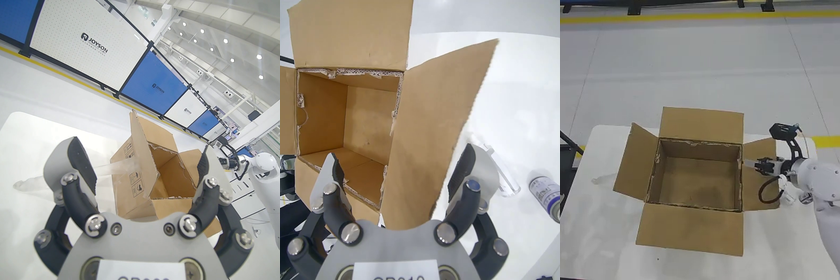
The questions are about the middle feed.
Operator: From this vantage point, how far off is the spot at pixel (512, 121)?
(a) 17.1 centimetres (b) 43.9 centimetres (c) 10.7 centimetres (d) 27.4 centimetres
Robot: (d)
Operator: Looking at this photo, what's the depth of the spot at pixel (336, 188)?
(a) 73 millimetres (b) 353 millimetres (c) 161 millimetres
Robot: (a)
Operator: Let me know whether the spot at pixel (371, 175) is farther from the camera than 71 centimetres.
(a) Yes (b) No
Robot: (b)
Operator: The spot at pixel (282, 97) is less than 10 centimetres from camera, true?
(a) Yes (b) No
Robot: (b)
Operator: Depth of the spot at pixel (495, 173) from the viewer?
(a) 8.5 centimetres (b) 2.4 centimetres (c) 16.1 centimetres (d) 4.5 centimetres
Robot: (a)
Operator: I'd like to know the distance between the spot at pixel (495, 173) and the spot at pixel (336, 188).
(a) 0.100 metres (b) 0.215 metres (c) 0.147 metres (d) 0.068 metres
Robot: (a)
